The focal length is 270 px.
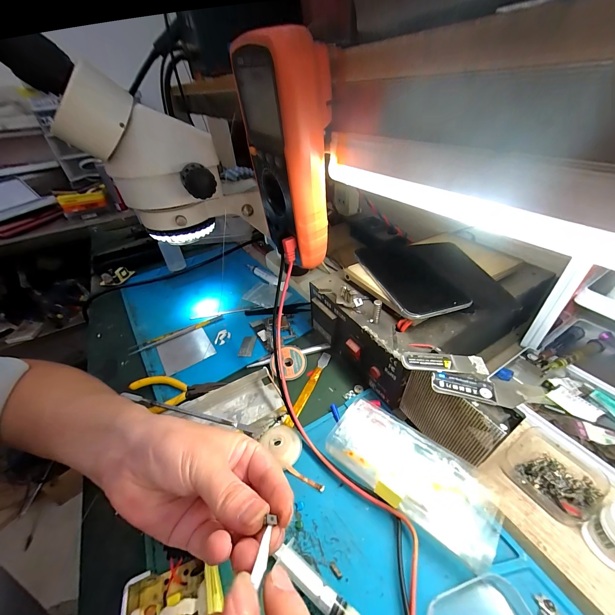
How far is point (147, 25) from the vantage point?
590mm

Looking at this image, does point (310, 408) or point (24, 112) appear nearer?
point (310, 408)

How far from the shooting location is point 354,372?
1.104 feet

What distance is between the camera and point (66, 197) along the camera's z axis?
0.70 m

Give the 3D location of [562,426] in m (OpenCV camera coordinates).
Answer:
(0.256, 0.120, 0.272)

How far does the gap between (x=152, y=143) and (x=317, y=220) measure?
0.18 m

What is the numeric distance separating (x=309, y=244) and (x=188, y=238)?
18.0cm

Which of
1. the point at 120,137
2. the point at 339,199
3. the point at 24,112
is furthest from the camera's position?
the point at 24,112

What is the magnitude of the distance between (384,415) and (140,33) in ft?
3.10

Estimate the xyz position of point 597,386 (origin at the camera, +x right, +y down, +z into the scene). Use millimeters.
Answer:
(322, 87, 301)

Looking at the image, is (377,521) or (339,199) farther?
(339,199)

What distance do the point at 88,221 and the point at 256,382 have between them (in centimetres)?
74.5

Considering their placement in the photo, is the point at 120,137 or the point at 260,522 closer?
the point at 260,522

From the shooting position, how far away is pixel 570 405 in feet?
0.94

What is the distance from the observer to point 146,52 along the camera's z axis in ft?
2.13

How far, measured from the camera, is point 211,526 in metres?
0.17

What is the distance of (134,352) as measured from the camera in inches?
15.01

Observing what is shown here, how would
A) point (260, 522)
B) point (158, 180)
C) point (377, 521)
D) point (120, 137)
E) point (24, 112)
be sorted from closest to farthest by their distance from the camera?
1. point (260, 522)
2. point (377, 521)
3. point (120, 137)
4. point (158, 180)
5. point (24, 112)

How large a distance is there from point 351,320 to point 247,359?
15.5 centimetres

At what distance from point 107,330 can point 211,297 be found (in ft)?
0.54

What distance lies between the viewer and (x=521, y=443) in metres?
0.26

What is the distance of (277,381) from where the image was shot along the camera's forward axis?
1.095ft

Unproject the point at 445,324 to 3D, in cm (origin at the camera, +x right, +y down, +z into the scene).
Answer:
(14.1, 1.8, 27.7)
